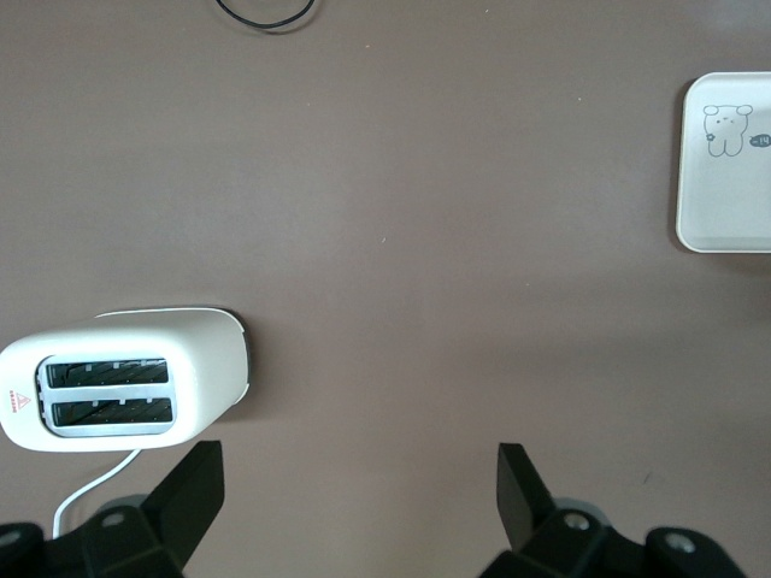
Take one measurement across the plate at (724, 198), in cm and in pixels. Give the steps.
Physical span ≈ 22.2 cm
Opposite edges: (723, 72), (723, 252)
Span in pixels = 252 − 72 = 180 px
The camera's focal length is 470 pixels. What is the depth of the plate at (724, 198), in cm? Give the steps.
Distance = focal length × physical span ÷ span in pixels = 470 × 22.2 ÷ 180 = 58.0 cm
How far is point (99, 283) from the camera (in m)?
0.63
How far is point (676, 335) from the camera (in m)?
0.61
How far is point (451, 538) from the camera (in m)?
0.65
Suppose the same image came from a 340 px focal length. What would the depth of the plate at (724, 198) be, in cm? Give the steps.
Distance = focal length × physical span ÷ span in pixels = 340 × 22.2 ÷ 180 = 41.9 cm
